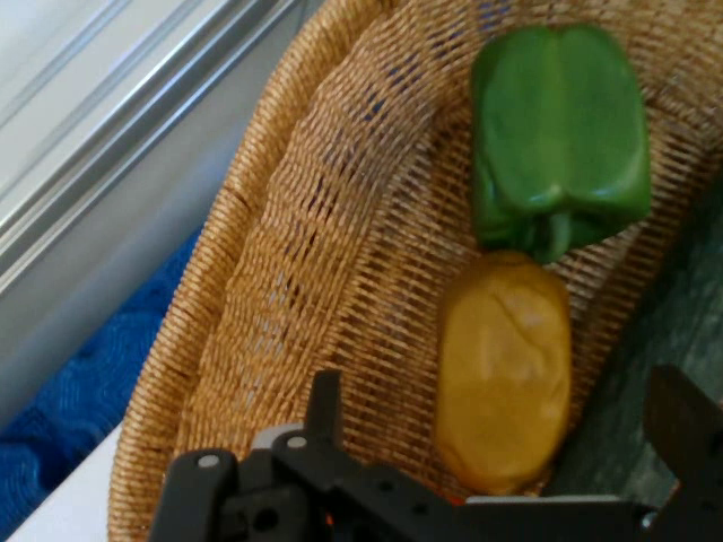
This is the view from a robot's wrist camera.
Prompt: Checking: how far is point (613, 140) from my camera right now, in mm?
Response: ~240 mm

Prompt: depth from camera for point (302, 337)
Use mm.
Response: ~295 mm

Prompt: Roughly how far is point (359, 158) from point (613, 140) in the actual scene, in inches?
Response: ~4.3 in

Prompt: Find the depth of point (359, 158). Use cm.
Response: ~30.2 cm

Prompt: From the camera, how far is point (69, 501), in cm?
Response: ~32.4 cm

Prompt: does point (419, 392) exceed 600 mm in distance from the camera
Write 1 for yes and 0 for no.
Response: 0

